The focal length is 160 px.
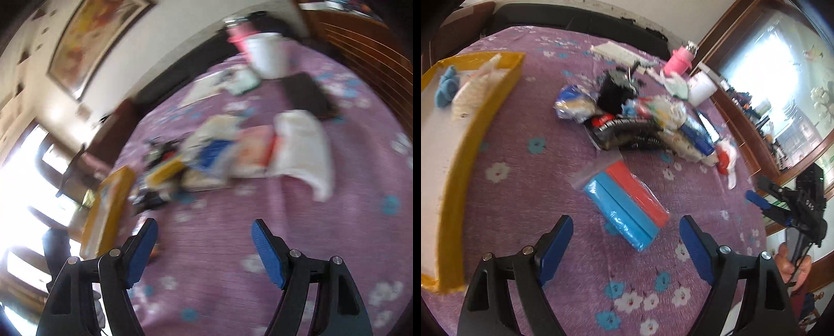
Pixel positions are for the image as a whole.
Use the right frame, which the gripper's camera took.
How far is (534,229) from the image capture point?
110 millimetres

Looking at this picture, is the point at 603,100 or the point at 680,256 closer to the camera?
the point at 680,256

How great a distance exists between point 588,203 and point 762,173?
1039mm

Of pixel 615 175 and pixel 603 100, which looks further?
pixel 603 100

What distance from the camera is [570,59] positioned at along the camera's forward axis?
0.922 feet

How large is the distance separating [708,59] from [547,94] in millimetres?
1589

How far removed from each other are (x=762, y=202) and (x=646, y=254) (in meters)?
0.234

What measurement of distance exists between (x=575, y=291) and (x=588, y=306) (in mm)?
17

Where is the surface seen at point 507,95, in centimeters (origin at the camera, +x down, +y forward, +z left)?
(-10.7, 15.3, 16.4)

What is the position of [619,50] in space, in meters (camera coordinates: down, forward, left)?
(-0.451, 0.451, 0.029)

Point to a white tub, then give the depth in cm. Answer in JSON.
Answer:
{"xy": [702, 88], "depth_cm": 39.8}

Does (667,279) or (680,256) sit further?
(680,256)

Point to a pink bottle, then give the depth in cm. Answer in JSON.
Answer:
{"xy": [679, 62], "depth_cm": 47.3}

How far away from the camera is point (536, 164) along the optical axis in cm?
13.9

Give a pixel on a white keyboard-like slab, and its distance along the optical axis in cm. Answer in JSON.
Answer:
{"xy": [622, 54], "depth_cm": 43.8}

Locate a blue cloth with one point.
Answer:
(447, 88)

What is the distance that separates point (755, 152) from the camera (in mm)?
750

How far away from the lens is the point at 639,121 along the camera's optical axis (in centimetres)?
17.7

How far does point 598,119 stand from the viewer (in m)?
0.171

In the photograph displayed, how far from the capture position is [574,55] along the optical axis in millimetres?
301

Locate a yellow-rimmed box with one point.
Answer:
[480, 124]

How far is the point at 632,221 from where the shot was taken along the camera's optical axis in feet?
0.456
